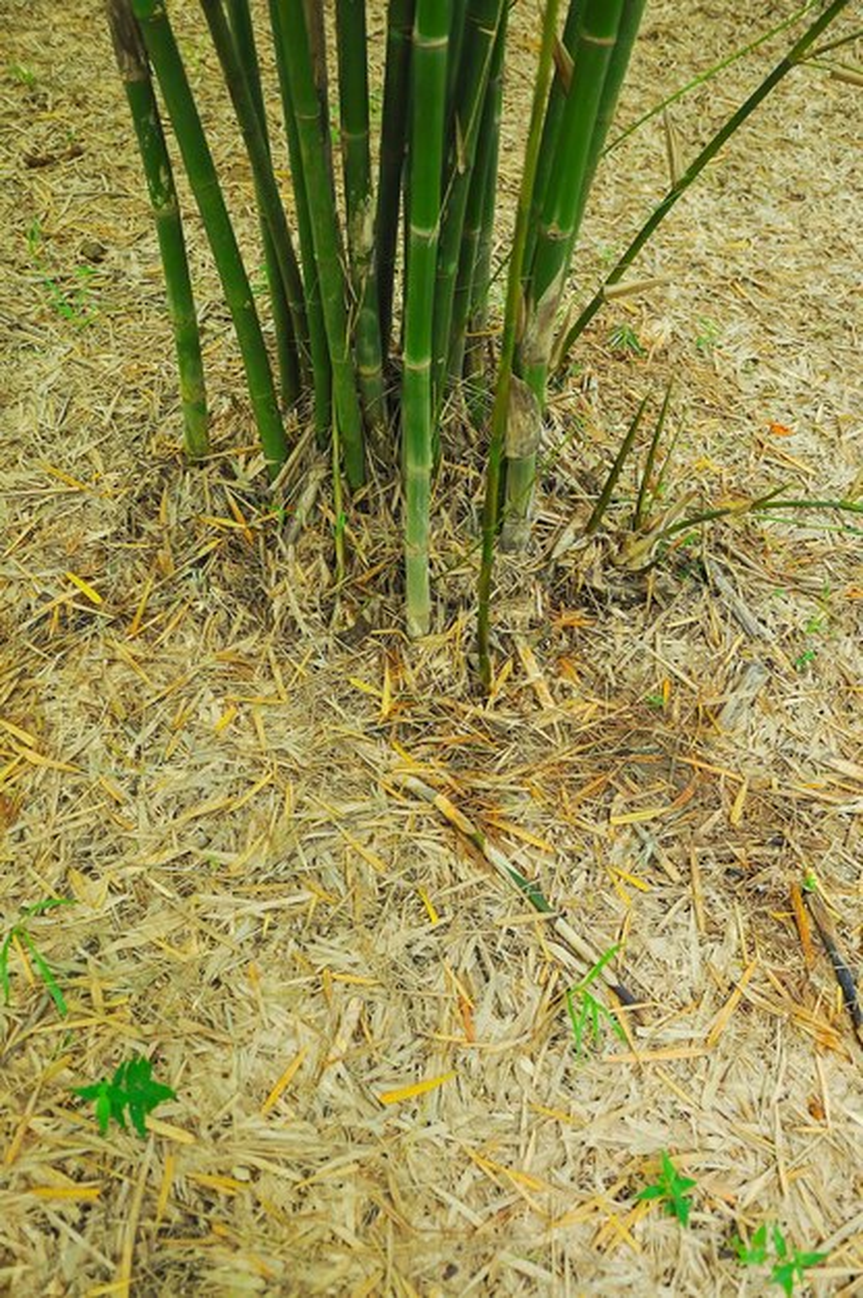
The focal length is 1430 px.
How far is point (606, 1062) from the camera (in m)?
1.890
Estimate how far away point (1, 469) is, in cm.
242.3
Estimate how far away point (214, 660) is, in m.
2.214
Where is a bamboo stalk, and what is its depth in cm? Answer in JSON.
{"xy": [484, 239], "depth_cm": 211.7}
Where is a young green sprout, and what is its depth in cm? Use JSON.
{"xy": [590, 1008], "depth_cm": 192.8}
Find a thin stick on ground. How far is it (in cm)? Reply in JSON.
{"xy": [517, 882], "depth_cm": 203.0}
